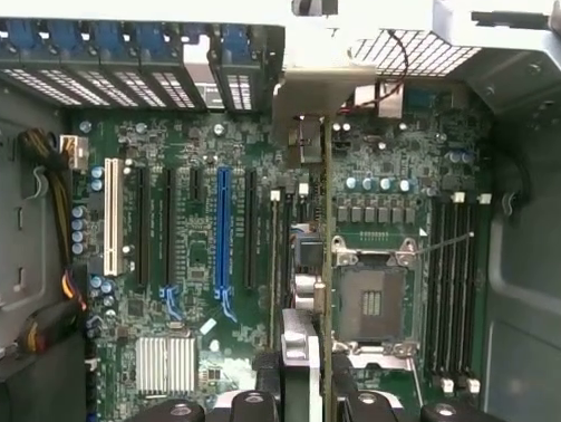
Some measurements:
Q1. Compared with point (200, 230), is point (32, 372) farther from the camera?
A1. no

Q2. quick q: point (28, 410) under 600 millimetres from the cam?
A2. yes

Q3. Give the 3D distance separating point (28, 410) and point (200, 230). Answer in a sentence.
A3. A straight line from point (28, 410) to point (200, 230) would be 159 millimetres long.

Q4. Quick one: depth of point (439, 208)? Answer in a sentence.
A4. Seen from the camera, point (439, 208) lies at a depth of 338 millimetres.

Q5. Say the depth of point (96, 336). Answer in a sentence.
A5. The z-distance from the camera to point (96, 336) is 331 millimetres.

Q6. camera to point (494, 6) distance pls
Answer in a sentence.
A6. Point (494, 6) is at a depth of 206 millimetres.

